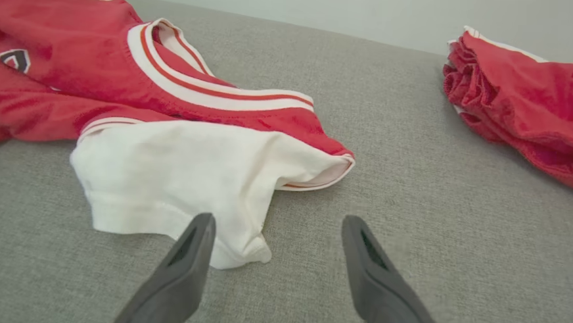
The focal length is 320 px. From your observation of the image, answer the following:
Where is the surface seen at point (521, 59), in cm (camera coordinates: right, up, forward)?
(21.2, 9.2, 29.2)

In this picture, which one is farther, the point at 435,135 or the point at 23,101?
the point at 435,135

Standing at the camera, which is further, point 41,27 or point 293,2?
point 293,2

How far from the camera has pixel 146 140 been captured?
0.509ft

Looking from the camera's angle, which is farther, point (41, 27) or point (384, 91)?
point (384, 91)

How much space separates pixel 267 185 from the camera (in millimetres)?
162

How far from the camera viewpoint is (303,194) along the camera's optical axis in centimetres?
20.4

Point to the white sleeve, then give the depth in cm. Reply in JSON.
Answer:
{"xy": [178, 178], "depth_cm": 16.0}

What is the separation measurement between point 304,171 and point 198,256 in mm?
96

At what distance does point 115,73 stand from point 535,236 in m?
0.298

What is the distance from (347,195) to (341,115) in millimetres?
81

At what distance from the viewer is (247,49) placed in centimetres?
32.7

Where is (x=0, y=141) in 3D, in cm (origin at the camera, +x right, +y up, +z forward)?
(-18.6, 1.4, 20.2)

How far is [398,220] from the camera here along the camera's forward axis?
7.87 inches

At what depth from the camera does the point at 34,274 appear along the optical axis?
159mm

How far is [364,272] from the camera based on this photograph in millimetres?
84

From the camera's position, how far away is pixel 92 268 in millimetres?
167

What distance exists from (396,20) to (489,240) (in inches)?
18.79
